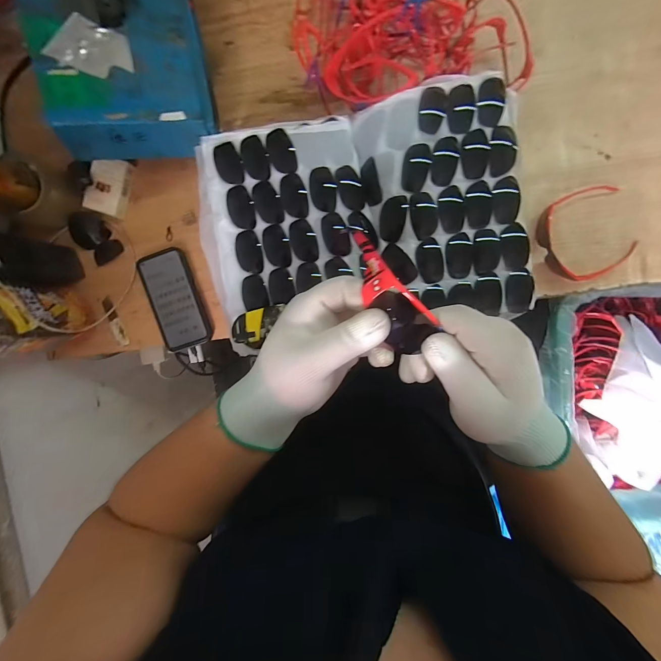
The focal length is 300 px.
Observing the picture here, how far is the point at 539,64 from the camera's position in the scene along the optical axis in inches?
17.88

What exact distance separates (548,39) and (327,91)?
0.35 meters

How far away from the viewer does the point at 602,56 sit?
0.45m

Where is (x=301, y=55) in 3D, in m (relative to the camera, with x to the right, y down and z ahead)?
(-0.041, -0.387, 0.422)

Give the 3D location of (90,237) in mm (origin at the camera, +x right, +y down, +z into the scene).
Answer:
(-420, -162, 528)

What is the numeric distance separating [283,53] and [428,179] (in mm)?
347

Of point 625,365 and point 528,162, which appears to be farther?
point 625,365

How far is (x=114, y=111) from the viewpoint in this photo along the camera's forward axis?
1.273ft

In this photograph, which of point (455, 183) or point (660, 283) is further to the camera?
point (660, 283)

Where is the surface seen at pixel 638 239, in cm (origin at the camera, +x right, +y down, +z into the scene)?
(47.8, -14.1, 46.2)

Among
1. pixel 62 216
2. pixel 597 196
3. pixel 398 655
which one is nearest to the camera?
pixel 398 655

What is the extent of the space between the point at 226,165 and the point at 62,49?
0.23 meters

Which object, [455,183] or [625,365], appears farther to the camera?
[625,365]

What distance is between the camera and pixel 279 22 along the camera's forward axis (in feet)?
1.57

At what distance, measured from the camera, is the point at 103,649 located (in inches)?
6.99

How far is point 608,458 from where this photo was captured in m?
0.61

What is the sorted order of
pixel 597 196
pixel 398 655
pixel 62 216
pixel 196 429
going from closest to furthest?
pixel 398 655
pixel 196 429
pixel 597 196
pixel 62 216

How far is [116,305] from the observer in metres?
0.52

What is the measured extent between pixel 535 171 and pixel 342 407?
1.599ft

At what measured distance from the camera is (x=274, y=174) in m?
0.38

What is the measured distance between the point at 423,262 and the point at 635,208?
366 millimetres

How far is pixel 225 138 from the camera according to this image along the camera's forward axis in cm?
38.2

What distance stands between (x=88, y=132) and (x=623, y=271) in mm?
800
